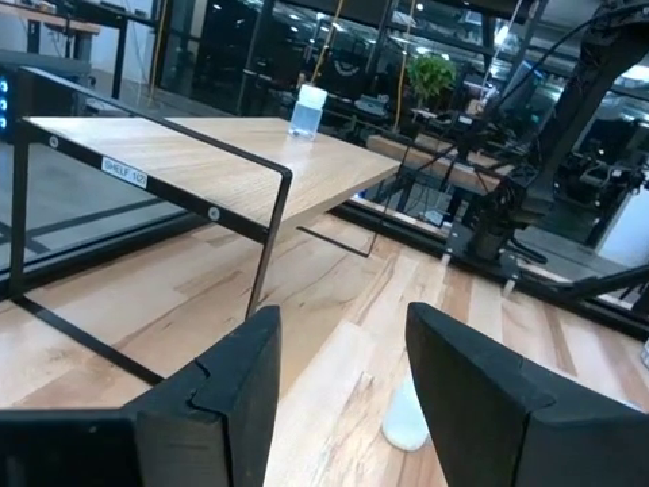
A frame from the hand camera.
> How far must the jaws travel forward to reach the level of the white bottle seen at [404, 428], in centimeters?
15.9 centimetres
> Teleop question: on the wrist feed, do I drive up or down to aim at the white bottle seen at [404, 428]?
down
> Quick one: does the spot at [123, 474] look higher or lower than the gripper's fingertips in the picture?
lower
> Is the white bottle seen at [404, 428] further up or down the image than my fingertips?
down
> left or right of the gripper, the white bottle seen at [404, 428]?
right
